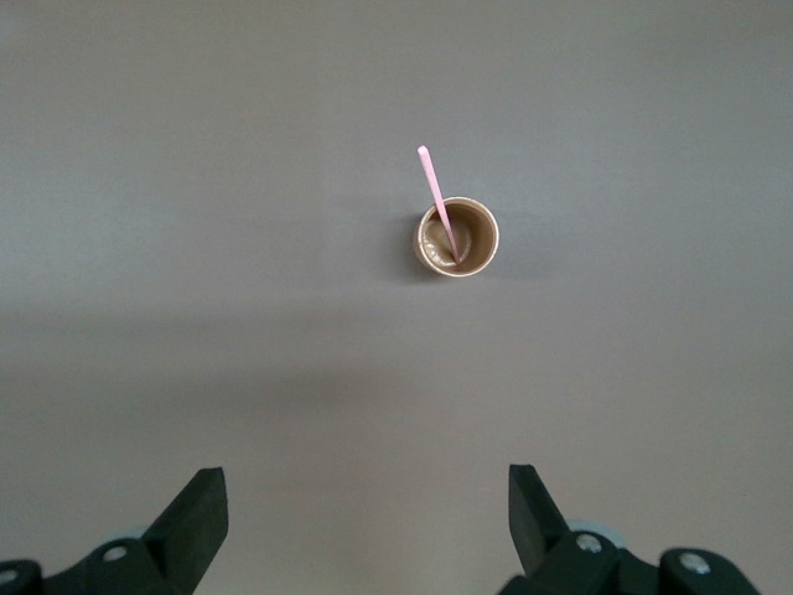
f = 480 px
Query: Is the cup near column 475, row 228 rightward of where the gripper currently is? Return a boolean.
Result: True
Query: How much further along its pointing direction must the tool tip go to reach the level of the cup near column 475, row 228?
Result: Around 37.7 cm.
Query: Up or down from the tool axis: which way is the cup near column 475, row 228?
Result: Up.
